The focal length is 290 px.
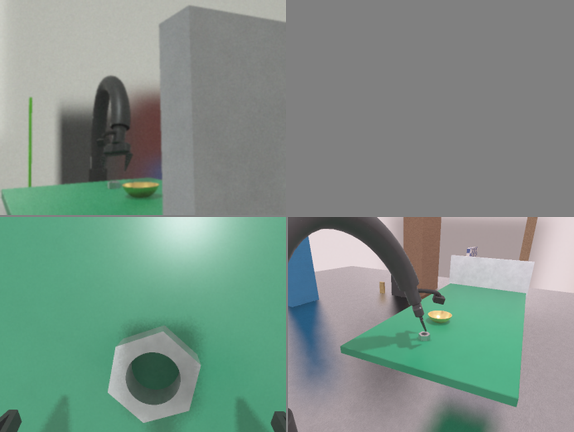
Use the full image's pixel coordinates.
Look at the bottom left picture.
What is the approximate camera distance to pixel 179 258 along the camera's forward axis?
14.0cm

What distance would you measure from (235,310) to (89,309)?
0.072m

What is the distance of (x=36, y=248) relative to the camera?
5.77 inches

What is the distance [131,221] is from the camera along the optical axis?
14.0 cm

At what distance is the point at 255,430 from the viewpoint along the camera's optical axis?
147 millimetres

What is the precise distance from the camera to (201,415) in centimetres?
14.9

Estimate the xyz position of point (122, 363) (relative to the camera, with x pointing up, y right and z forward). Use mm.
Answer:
(-18, -9, 129)

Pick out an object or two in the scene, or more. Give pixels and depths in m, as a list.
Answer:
- nut (147, 397): 0.137 m

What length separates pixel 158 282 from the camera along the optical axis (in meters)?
0.143

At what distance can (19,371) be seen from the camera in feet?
0.513

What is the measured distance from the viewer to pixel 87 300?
14.7 centimetres

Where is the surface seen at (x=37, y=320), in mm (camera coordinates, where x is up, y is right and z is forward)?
(2, -55, 151)

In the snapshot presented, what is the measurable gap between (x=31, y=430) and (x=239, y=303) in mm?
133
